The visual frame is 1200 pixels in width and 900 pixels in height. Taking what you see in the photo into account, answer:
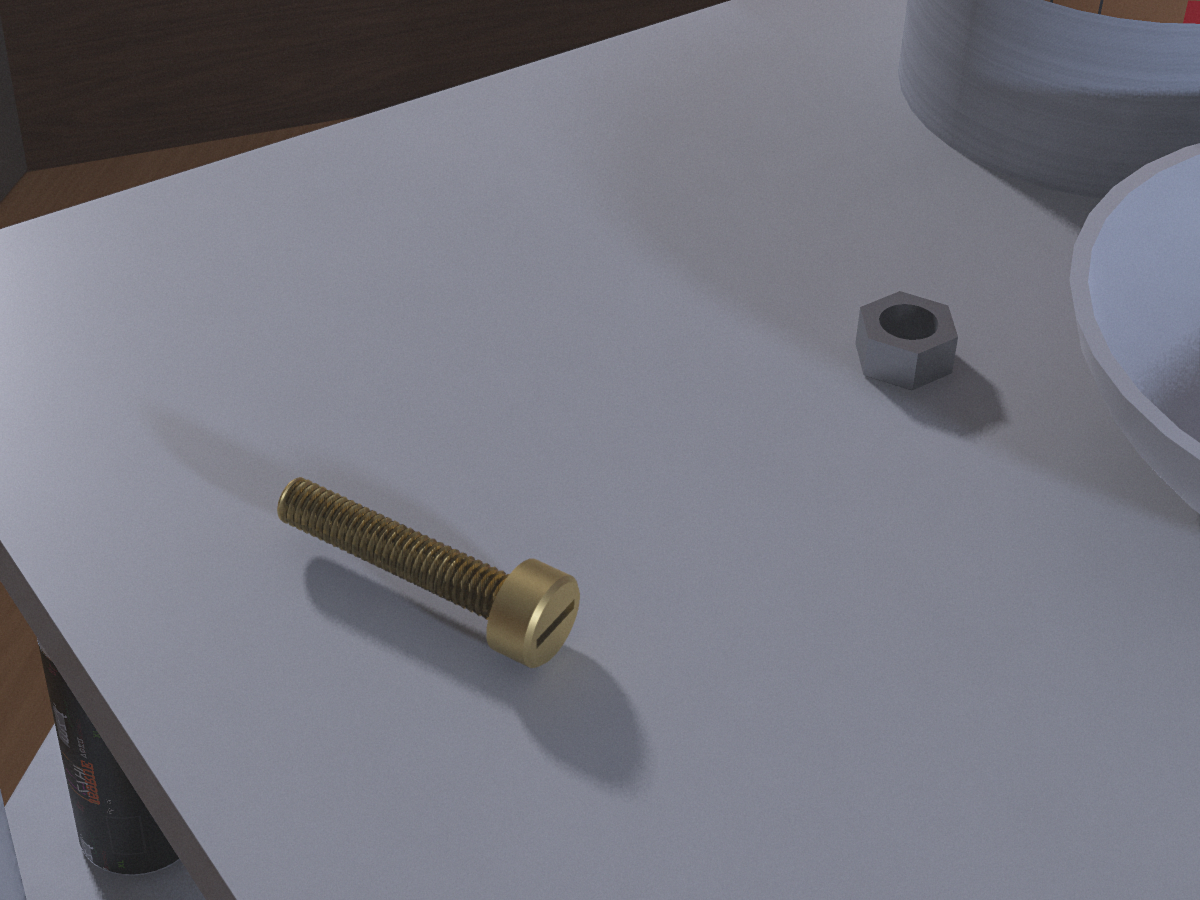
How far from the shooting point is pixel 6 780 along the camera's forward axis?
2.10 meters

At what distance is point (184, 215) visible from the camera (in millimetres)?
413

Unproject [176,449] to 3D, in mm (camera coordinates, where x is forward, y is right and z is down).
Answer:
(360, -72, 0)

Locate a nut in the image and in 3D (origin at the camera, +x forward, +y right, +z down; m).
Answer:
(906,340), at (0.374, 0.054, -0.019)

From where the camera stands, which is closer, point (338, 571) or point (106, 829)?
point (338, 571)

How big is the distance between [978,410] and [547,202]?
0.10 m

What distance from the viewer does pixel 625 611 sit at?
13.13 inches

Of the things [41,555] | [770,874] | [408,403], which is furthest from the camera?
[408,403]

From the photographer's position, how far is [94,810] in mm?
890

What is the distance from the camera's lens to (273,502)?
351 mm

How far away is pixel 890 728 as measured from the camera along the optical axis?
1.038ft

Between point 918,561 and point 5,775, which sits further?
point 5,775

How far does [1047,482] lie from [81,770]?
604 millimetres

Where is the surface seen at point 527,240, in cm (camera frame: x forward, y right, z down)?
(41.0, -1.4, -4.0)

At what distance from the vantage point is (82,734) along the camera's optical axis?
85.8 cm

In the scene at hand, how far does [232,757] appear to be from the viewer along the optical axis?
30.9 centimetres

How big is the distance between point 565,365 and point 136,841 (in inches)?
22.92

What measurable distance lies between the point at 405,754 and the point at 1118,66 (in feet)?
0.65
